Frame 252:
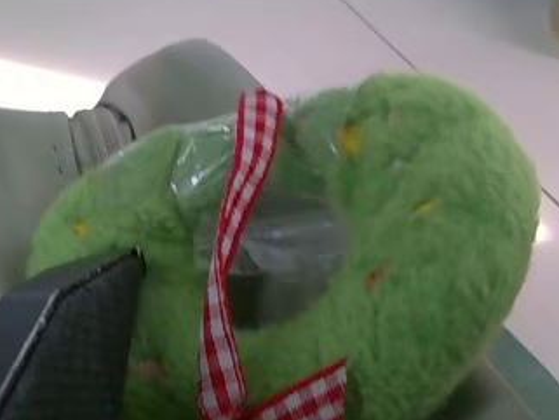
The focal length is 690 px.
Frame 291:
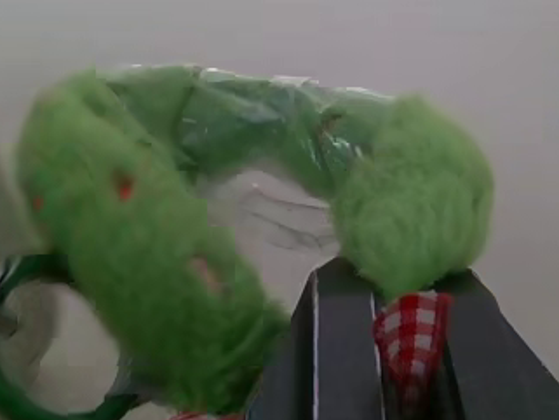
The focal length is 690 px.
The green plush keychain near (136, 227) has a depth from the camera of 9.5 cm.
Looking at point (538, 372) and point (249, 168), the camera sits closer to point (538, 372).
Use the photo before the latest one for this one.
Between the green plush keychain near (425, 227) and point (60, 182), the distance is 8.2 cm.
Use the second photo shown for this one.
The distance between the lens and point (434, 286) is 8.2 cm.
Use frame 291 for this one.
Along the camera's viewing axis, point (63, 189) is 9.8 cm out.
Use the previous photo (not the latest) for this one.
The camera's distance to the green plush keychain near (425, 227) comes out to 9.5 cm.
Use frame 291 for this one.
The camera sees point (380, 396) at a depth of 6.3 cm.
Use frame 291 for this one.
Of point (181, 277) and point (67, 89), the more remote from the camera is point (67, 89).
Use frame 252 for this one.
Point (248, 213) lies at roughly 10.1 cm from the camera.
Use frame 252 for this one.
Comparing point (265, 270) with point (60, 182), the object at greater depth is point (60, 182).
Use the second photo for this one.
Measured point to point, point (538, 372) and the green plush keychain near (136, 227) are 5.5 cm apart.
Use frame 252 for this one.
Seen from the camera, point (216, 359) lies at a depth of 9.2 cm.
